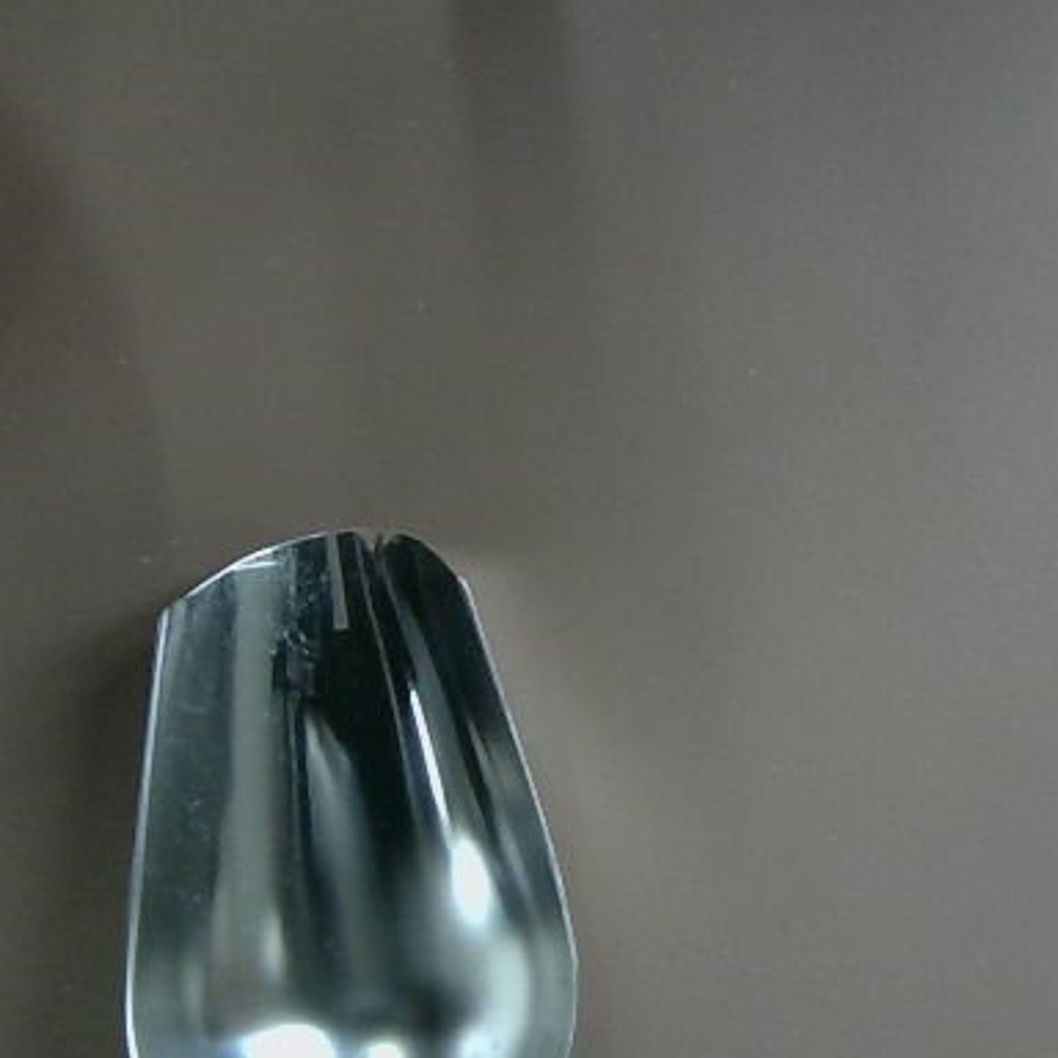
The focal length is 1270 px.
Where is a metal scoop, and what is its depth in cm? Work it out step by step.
Position in the image: (354, 993)
Endpoints: (136, 855), (552, 855)
Apparent span = 552 - 136 = 416 px
Actual span ~ 9.1 cm
Distance = focal length * actual span / apparent span = 1270 * 9.1 / 416 = 27.8 cm
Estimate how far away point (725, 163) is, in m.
0.30
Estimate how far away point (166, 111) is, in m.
0.29
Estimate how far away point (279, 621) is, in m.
0.29
